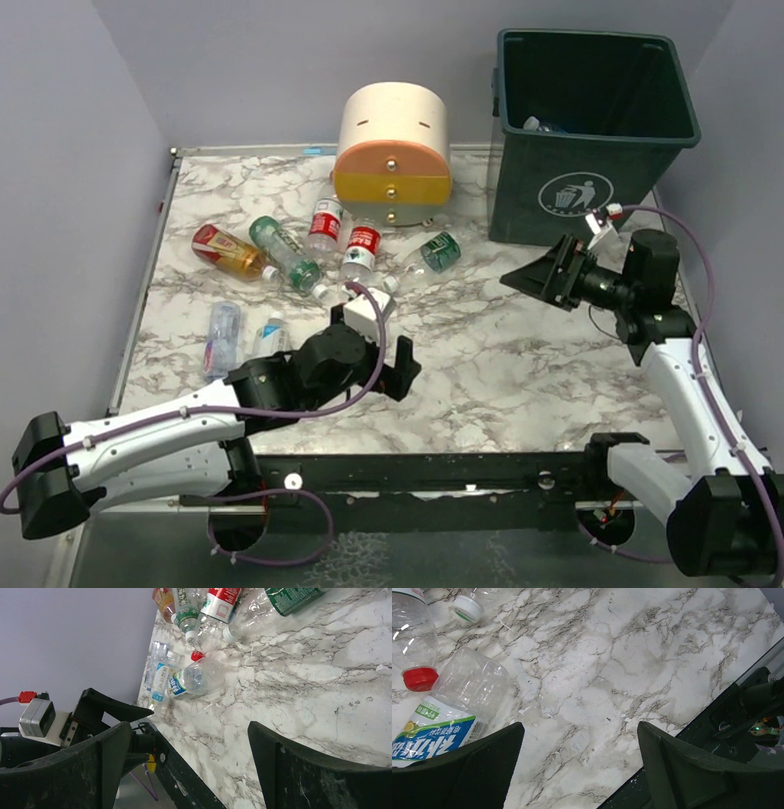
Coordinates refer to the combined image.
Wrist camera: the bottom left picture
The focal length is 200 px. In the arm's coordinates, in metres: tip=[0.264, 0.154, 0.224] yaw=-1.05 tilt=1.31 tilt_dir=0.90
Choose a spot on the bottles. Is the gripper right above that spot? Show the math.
Bottles: at (193, 678)
Where the gripper would land: (318, 733)
Error right in the picture ≈ -0.196 m
Error up in the picture ≈ 0.123 m
Picture right, in the arm's axes = (cos(yaw), sin(yaw)) = (cos(-1.05), sin(-1.05)) = (0.498, -0.867)
Picture up, in the arm's axes = (-sin(yaw), cos(yaw)) = (0.867, 0.498)
Move = error right × picture right + error up × picture up = -0.196 × (0.498, -0.867) + 0.123 × (0.867, 0.498) = (0.009, 0.231) m
Goal = tip + move = (0.264, 0.154) + (0.009, 0.231) = (0.273, 0.385) m
Distance to move = √(0.009² + 0.231²) = 0.231 m
Lined up (within 0.02 m)? 0.231 ≥ 0.02, so no
